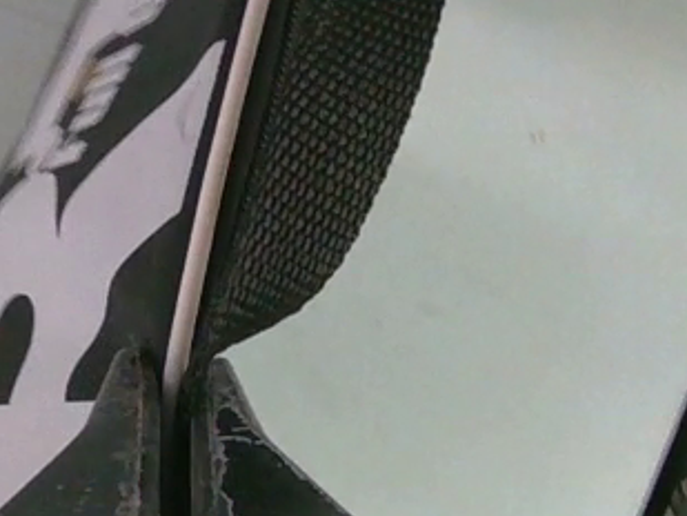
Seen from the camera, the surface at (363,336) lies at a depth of 11.9 inches.
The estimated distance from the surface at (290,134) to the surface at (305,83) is 0.3 inches.
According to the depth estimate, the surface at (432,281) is 12.1 inches from the camera.
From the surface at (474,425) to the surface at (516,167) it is 3.2 inches.
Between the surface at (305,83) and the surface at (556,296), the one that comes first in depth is the surface at (305,83).
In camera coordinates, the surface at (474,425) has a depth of 11.8 inches.
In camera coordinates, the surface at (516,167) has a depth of 12.4 inches.
